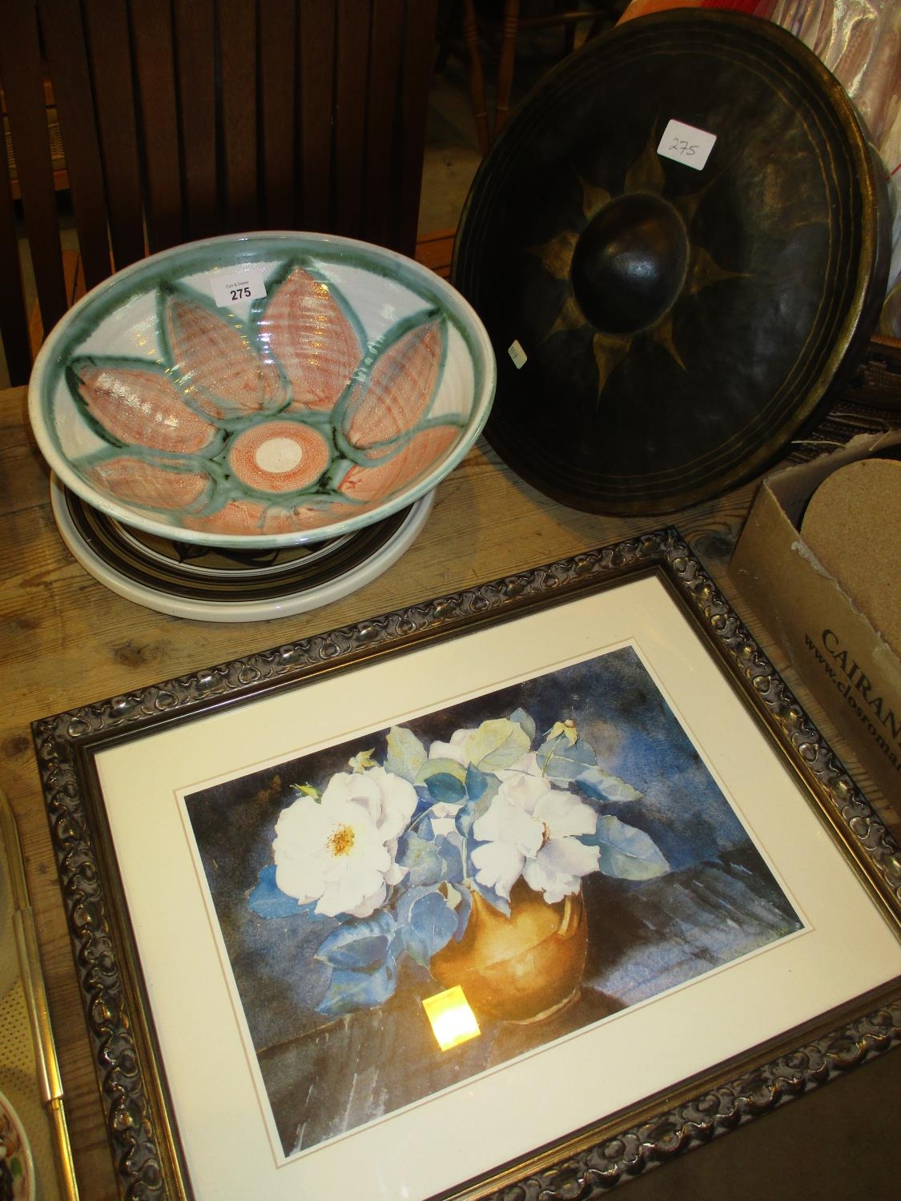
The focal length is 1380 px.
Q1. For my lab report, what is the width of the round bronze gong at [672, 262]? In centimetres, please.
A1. about 41 centimetres

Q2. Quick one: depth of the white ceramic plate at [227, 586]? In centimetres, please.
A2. about 110 centimetres

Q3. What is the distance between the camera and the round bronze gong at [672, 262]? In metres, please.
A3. about 1.09 metres

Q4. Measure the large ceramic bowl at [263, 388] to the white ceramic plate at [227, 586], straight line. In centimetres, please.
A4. about 19 centimetres

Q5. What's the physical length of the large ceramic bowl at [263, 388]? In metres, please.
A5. about 0.39 metres

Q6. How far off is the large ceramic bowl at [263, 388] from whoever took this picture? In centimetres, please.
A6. about 118 centimetres

